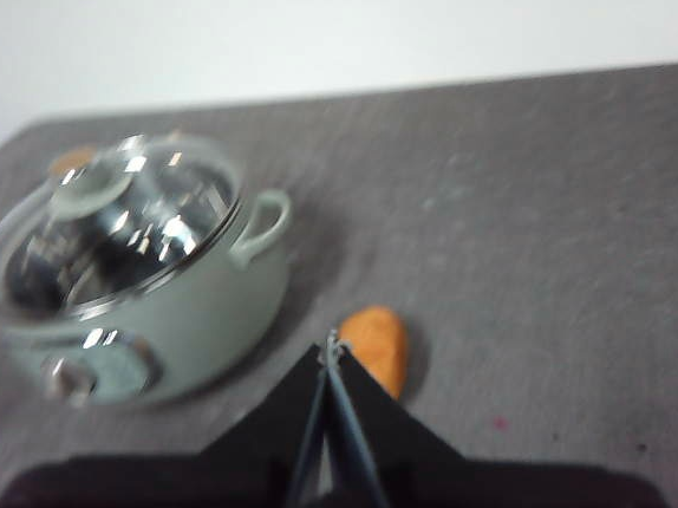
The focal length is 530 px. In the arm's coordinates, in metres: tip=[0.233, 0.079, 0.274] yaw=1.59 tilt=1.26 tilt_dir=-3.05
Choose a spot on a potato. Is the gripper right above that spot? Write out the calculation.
Potato: at (376, 346)
Where the gripper would land: below the image
Gap right in the image ≈ -0.009 m
Gap up in the image ≈ 0.171 m
Image right, in the arm's axes = (cos(yaw), sin(yaw)) = (cos(1.59), sin(1.59)) = (-0.019, 1.000)
Image up, in the arm's axes = (-sin(yaw), cos(yaw)) = (-1.000, -0.019)
Move = gap right × image right + gap up × image up = -0.009 × (-0.019, 1.000) + 0.171 × (-1.000, -0.019) = (-0.171, -0.012) m
New position = tip + move = (0.233, 0.079) + (-0.171, -0.012) = (0.062, 0.067) m
Length of the move = √((-0.171)² + (-0.012)²) = 0.171 m
Lined up (within 0.02 m)? 0.171 ≥ 0.02, so no
